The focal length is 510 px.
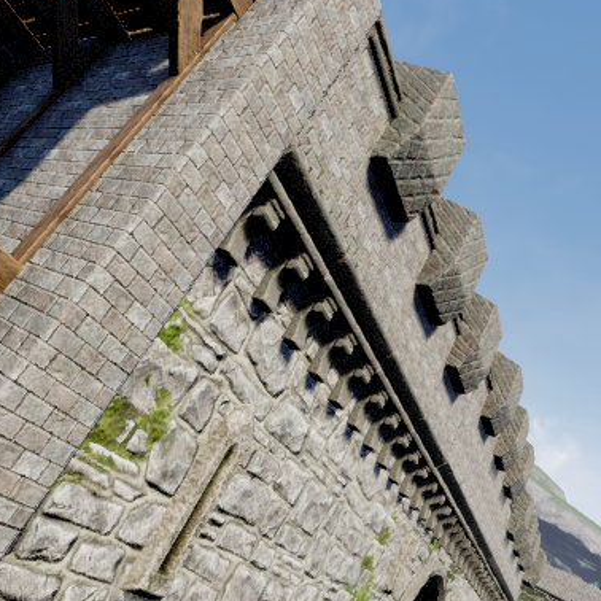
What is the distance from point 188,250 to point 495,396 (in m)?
12.4

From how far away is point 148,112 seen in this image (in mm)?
5312

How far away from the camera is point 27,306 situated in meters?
4.13

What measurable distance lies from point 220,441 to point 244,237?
2623 mm

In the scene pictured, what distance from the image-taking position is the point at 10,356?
3800 millimetres

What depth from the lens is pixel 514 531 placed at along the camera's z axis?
71.9 feet

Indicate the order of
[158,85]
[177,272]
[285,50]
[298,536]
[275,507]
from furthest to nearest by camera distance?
[298,536], [275,507], [158,85], [285,50], [177,272]

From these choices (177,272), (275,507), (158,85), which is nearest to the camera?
(177,272)

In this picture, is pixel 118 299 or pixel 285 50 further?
pixel 285 50

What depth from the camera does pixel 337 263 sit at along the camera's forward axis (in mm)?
7184

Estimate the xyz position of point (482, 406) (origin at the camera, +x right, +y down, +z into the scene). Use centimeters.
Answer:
(496, 290, 1487)

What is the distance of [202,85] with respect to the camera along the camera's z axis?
209 inches

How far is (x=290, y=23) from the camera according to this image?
535 cm

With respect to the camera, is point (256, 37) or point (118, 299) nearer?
point (118, 299)

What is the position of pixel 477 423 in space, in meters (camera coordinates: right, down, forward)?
(4.82, 3.37, 14.85)

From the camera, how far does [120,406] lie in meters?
5.18

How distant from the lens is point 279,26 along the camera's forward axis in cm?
540

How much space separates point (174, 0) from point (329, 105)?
214 cm

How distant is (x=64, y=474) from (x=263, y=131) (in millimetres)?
4017

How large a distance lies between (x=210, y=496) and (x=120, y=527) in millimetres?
1320

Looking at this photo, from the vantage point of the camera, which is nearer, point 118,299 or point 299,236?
point 118,299

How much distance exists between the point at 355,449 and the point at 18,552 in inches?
260

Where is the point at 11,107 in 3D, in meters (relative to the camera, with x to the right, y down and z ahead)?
(-4.69, -3.14, 7.69)
